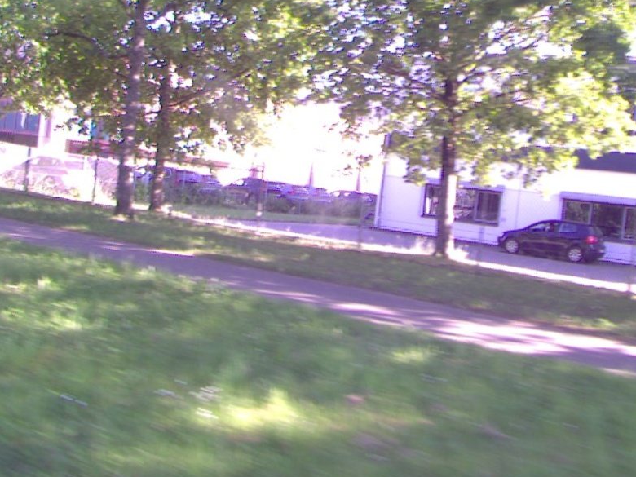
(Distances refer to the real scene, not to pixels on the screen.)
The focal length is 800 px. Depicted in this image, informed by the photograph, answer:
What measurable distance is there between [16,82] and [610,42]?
24489mm

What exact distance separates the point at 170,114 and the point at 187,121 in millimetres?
2821

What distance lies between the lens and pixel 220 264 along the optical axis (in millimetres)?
12838

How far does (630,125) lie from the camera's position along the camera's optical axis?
59.1 feet

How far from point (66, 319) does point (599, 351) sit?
5302mm

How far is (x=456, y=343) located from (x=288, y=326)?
1.65 meters

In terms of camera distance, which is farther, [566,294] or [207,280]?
[566,294]

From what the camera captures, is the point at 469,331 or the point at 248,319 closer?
the point at 248,319

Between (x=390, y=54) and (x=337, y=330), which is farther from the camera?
(x=390, y=54)

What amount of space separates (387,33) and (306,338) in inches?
377

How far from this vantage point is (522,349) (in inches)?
299

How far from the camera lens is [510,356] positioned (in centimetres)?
711

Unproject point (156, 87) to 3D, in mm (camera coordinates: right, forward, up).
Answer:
(-4541, 23798, 4185)

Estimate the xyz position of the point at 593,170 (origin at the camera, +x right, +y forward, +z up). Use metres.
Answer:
(10.88, 30.65, 2.58)

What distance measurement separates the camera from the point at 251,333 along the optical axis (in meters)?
7.30

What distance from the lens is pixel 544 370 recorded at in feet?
21.7

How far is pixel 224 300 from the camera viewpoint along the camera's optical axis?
28.8ft

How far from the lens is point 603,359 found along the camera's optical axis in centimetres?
790

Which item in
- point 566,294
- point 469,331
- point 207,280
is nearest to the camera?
point 469,331

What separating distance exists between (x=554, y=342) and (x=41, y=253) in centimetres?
673

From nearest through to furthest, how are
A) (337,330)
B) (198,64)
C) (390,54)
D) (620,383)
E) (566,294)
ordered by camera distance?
(620,383), (337,330), (566,294), (390,54), (198,64)

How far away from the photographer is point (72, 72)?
72.6 feet

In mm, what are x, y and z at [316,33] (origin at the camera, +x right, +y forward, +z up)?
(11, 19278, 4708)
